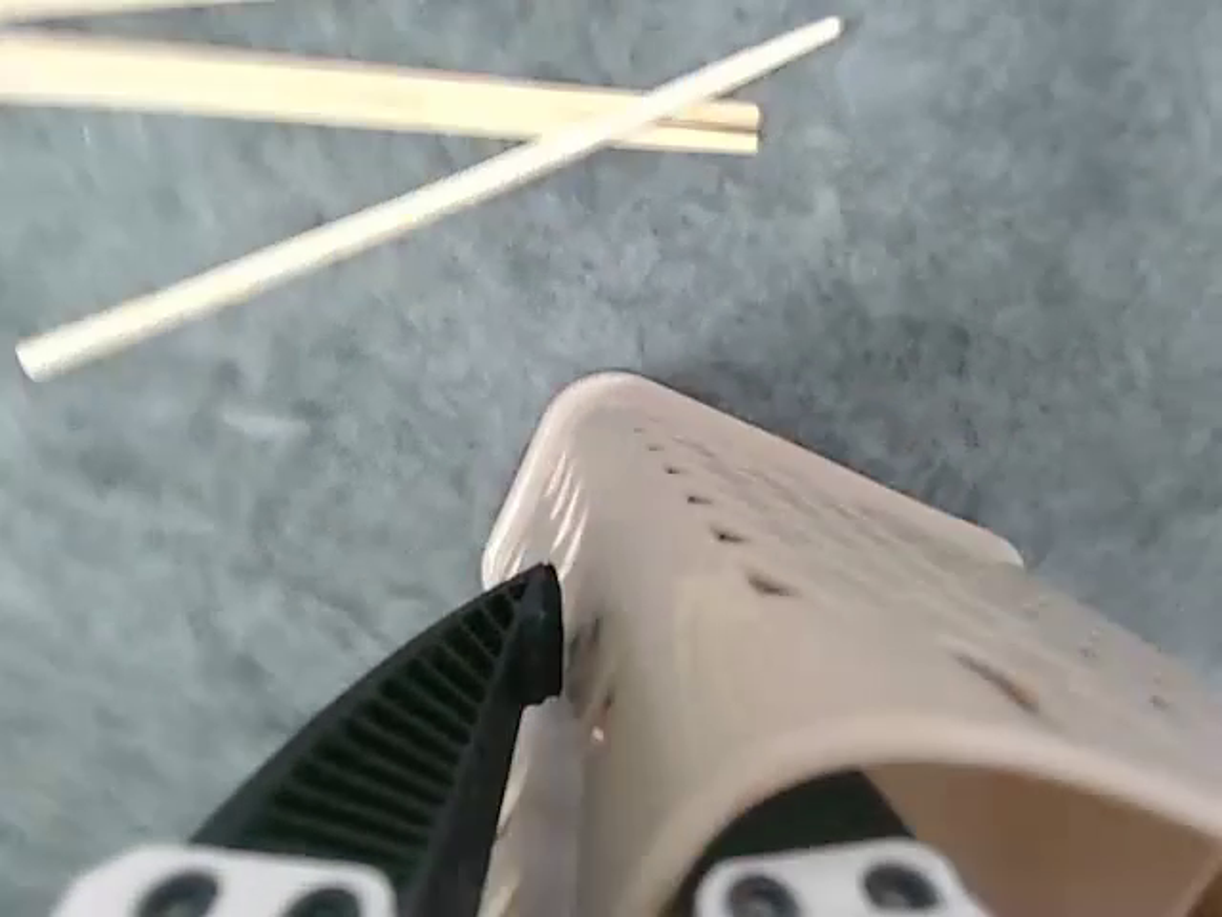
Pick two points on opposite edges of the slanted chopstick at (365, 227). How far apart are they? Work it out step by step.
Physical size ≈ 20.1 cm
Opposite edges: (22, 366), (838, 36)
Size in the image = √((838 - 22)² + (366 - 36)²) = 880 px
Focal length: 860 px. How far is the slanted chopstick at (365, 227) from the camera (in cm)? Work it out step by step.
Distance = focal length × physical size / size in the image = 860 × 20.1 / 880 = 19.6 cm
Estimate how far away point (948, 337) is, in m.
0.22
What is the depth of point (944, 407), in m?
0.23
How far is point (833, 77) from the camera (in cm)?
20.3
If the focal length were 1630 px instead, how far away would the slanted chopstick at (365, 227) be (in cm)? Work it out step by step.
Distance = focal length × physical size / size in the image = 1630 × 20.1 / 880 = 37.2 cm
